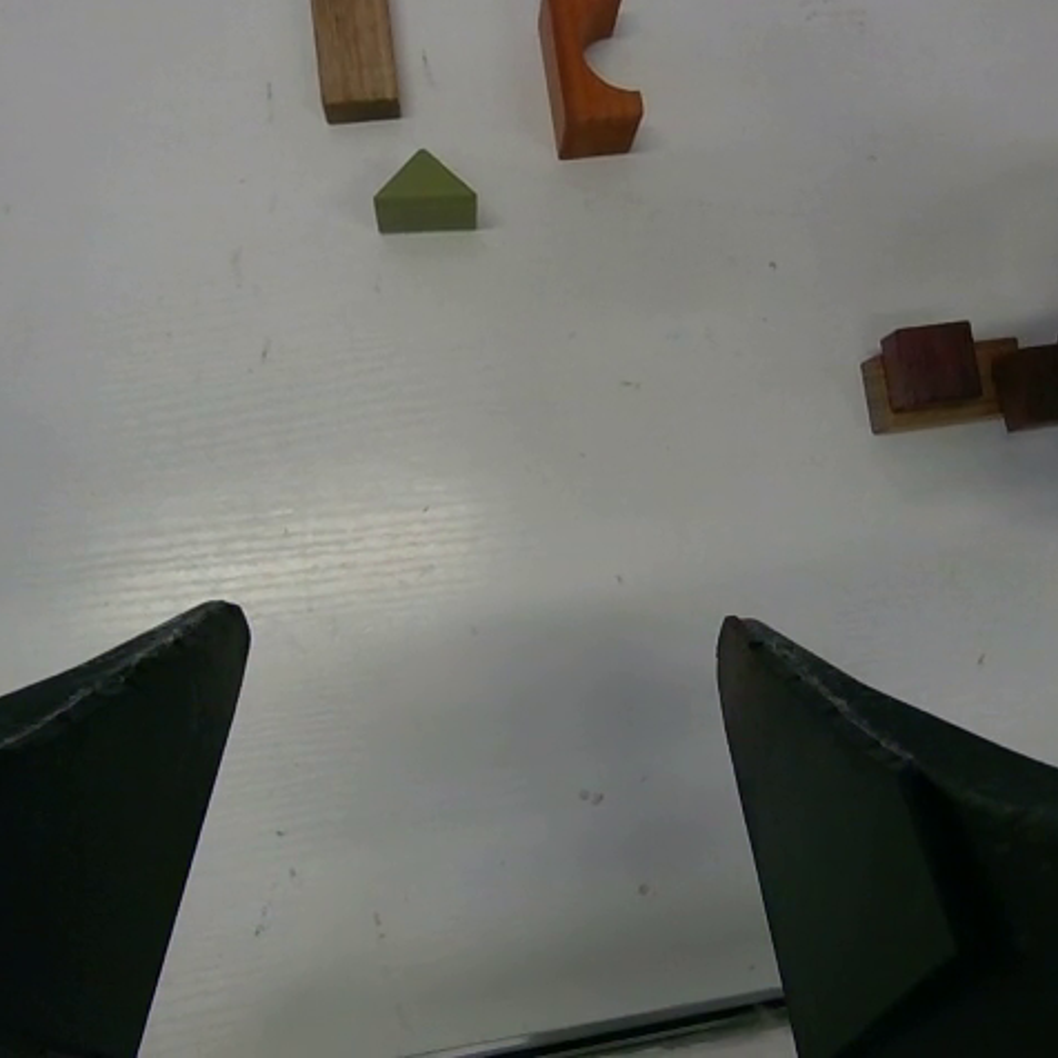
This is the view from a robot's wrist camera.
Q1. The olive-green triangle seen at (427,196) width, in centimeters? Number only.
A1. 3.5

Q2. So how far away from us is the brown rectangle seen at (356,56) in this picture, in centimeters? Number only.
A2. 33.5

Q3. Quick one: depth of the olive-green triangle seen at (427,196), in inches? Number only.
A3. 12.5

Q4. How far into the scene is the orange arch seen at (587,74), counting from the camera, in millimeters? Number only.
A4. 326

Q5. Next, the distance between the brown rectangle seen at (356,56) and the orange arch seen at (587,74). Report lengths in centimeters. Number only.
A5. 9.0

